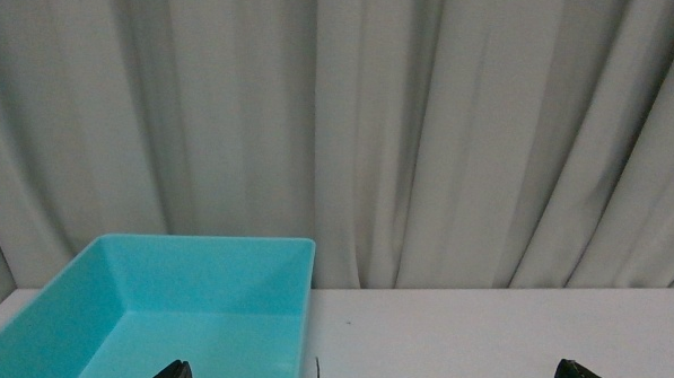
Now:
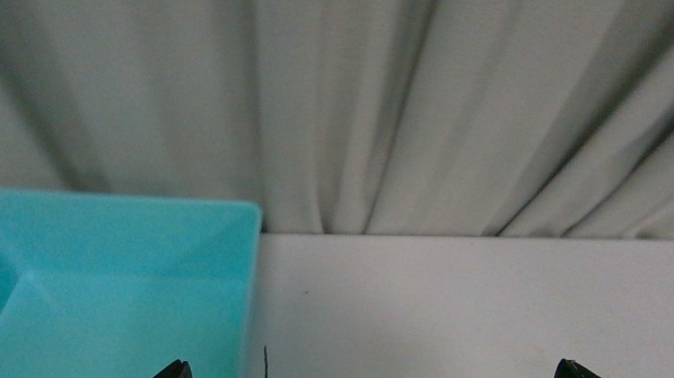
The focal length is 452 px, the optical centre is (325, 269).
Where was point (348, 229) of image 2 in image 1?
[380, 283]
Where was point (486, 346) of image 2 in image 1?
[505, 360]
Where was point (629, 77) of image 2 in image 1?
[570, 141]
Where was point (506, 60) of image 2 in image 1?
[478, 128]
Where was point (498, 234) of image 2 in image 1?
[507, 286]
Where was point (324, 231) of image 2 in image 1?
[361, 286]
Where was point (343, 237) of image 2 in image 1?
[377, 290]
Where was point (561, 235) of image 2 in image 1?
[563, 285]
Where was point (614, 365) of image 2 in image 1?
[625, 372]
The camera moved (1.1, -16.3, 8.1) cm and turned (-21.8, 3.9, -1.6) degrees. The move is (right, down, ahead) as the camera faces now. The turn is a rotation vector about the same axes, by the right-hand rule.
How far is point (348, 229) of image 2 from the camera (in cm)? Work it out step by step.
Match in image 1: (380, 283)
Lens distortion: small
Corrected for the turn = (380, 283) rotated by (21.8, -3.9, 1.6) degrees = (353, 106)
Parallax in y = 106 - 229 = -123 px
Pixels from centre = 106 - 269 = -163 px
Depth = (focal length · move down - pixels from centre · move ahead) / parallax = (452 · (-16.3) - (-163) · 8.1) / (-123) = (-7367.6 - (-1320.3)) / (-123) = -6047.3 / (-123) = 49.2 cm
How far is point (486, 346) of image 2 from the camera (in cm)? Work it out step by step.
Match in image 1: (505, 360)
Lens distortion: small
Corrected for the turn = (505, 360) rotated by (21.8, -3.9, 1.6) degrees = (469, 190)
Parallax in y = 190 - 346 = -156 px
Pixels from centre = 190 - 269 = -79 px
Depth = (focal length · move down - pixels from centre · move ahead) / parallax = (452 · (-16.3) - (-79) · 8.1) / (-156) = (-7367.6 - (-639.9)) / (-156) = -6727.7 / (-156) = 43.1 cm
